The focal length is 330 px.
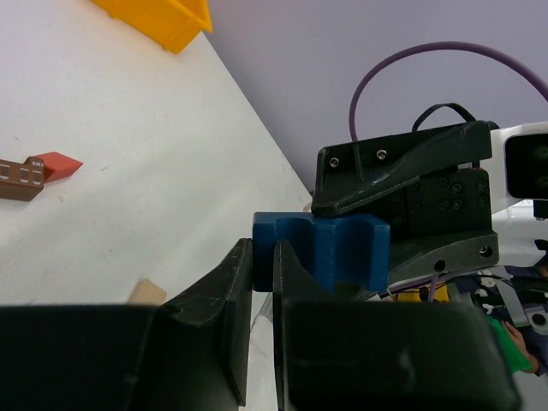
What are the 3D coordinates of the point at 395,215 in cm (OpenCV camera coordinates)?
(6.6, 0.4, 18.9)

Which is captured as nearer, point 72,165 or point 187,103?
point 72,165

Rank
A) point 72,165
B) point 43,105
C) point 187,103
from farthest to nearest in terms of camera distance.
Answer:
point 187,103
point 43,105
point 72,165

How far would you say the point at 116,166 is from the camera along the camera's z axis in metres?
0.391

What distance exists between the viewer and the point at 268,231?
0.144 metres

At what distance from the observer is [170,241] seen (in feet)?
1.347

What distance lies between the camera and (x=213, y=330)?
0.069 meters

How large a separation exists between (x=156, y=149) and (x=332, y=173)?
1.083 feet

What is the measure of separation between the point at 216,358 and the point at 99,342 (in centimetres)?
4.3

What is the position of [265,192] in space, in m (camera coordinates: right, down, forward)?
(-0.025, -0.030, 0.628)

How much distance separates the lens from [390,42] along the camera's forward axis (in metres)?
0.606

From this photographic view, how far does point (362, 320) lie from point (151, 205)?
412 millimetres

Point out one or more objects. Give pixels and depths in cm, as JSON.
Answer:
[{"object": "red wedge", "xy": [58, 163], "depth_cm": 31.1}, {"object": "block", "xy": [342, 248], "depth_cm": 16.0}]

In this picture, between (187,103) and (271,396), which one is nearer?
(271,396)

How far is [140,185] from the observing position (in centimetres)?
40.9

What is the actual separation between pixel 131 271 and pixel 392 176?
0.966 ft

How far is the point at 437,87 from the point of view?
2.039ft

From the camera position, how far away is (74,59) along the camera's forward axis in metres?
0.402
